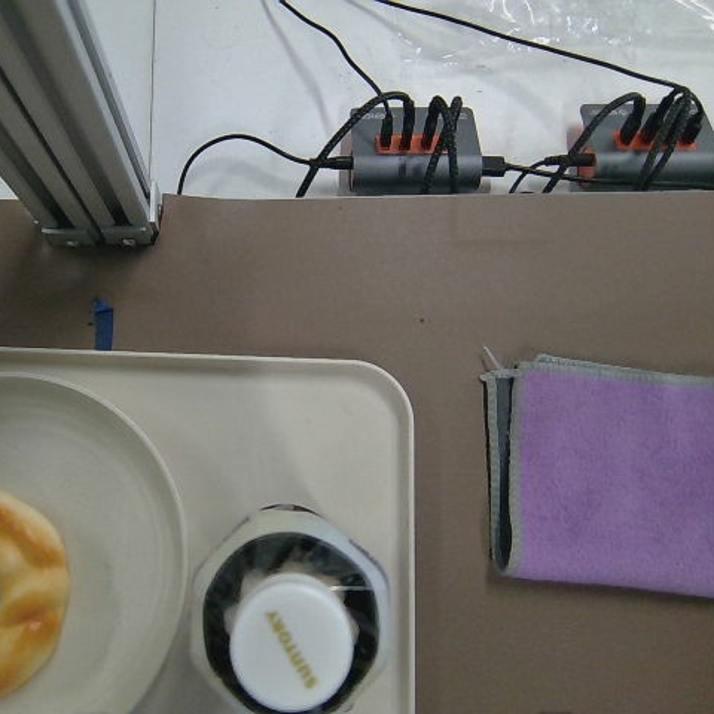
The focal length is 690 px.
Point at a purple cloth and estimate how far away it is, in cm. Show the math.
Position in the image: (613, 476)
Endpoints: (606, 365), (606, 585)
Apparent size = 585 − 365 = 220 px
Physical size ≈ 11.7 cm
Depth = focal length × physical size ÷ apparent size = 690 × 11.7 ÷ 220 = 36.7 cm
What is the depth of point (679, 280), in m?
0.402
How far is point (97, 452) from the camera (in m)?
0.378
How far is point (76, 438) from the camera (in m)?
0.379
